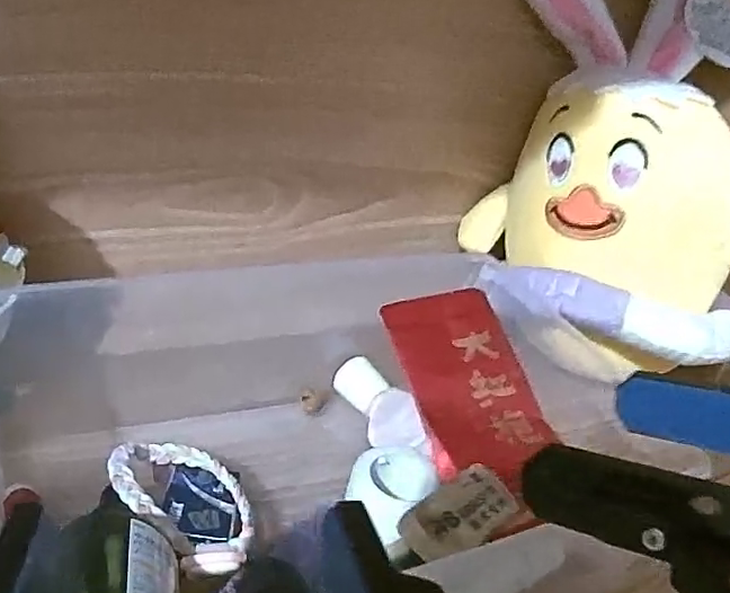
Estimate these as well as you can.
Between the green bottle at (x=116, y=574) and the yellow plush chick at (x=630, y=224), the one that comes first in depth is the green bottle.
Between the red tea packet at (x=465, y=390) and pixel (x=216, y=191), the one lying at greater depth is pixel (x=216, y=191).
Pixel (x=51, y=160) sits 31.9 cm from the camera.
From the camera's viewpoint, the farther of pixel (x=238, y=572) and pixel (x=309, y=518) is pixel (x=309, y=518).
The distance from the camera to pixel (x=432, y=523) is 21.7 cm.
distance from the red tea packet at (x=465, y=390) to the green bottle at (x=116, y=574) is roughly 16.1 cm
